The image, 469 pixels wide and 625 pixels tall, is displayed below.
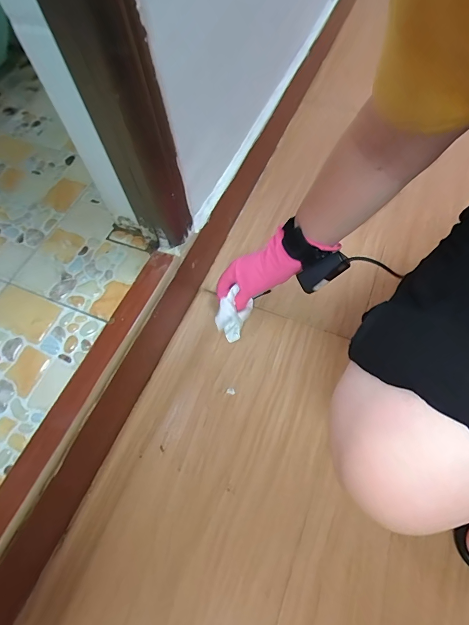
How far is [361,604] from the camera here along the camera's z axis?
41.3 centimetres

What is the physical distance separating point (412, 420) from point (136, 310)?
1.155ft

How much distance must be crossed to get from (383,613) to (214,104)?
704mm

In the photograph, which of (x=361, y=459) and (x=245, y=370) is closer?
(x=361, y=459)

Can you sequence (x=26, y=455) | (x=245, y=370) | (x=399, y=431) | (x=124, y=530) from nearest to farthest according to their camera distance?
(x=399, y=431) → (x=26, y=455) → (x=124, y=530) → (x=245, y=370)

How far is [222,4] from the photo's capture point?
47.2 cm

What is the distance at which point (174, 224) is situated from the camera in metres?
0.493

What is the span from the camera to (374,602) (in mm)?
413

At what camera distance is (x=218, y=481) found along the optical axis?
0.484 m

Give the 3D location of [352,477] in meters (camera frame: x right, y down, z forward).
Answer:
(0.097, 0.136, 0.285)

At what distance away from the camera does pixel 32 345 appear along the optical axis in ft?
1.652

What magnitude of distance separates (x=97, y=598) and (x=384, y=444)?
40.8 centimetres

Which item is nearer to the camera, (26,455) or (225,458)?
(26,455)

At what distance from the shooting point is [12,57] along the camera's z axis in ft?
3.040

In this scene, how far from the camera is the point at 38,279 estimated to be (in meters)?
0.560

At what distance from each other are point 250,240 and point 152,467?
431 millimetres

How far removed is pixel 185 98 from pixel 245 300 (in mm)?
291

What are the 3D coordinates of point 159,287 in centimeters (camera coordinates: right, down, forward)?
(-10.6, -3.6, 49.0)

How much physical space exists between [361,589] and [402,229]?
552 mm

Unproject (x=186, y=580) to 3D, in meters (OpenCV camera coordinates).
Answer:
(-0.060, 0.334, 0.431)

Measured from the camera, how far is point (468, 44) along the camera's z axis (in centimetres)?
19.5

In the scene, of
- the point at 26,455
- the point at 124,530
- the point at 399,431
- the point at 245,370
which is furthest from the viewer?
the point at 245,370

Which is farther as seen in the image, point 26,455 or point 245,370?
point 245,370
